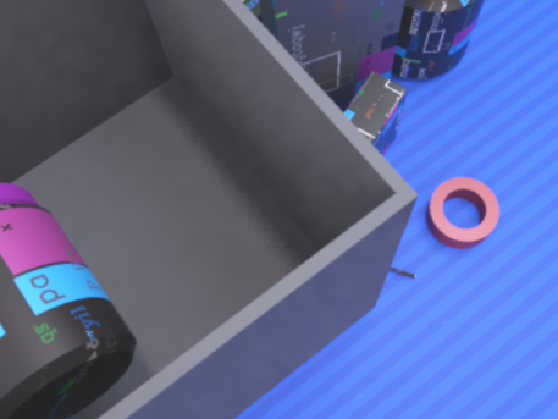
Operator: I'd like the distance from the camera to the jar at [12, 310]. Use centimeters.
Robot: Depth: 29.7 cm.
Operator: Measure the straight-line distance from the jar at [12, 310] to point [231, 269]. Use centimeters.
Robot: Around 20.2 cm, point to point.
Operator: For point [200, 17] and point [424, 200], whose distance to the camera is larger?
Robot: Point [424, 200] is more distant.
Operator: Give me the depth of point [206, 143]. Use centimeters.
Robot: That's 51.8 cm.
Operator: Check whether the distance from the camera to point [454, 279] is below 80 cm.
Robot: Yes
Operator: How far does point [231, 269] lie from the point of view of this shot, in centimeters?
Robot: Approximately 48.0 cm.
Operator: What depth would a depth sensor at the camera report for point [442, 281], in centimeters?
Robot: 47.0 cm or so.
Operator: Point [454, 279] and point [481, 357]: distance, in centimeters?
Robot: Straight line: 5.9 cm.
